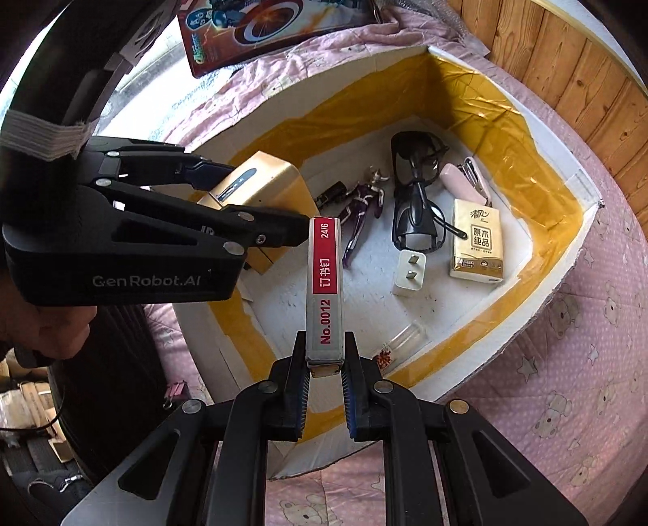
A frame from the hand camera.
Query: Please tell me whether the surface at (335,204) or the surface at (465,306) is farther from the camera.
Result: The surface at (335,204) is deeper.
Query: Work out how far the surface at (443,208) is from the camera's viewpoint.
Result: Depth: 23.3 centimetres.
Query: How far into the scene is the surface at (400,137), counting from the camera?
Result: Approximately 24.6 centimetres.
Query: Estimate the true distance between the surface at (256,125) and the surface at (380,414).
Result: It comes to 22.3 centimetres.
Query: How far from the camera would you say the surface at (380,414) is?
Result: The surface at (380,414) sits about 6.7 centimetres away.
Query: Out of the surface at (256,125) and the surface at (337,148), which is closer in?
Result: The surface at (256,125), it seems.
